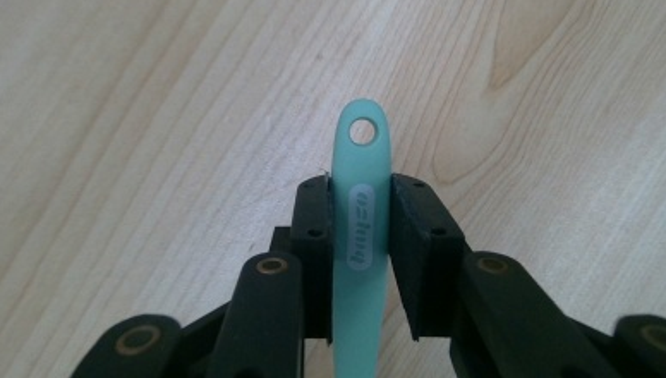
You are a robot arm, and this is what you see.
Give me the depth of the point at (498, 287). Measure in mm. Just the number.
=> 66
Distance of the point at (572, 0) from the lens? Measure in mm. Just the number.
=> 147
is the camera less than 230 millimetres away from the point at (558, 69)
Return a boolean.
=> True
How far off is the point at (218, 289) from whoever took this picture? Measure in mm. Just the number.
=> 147
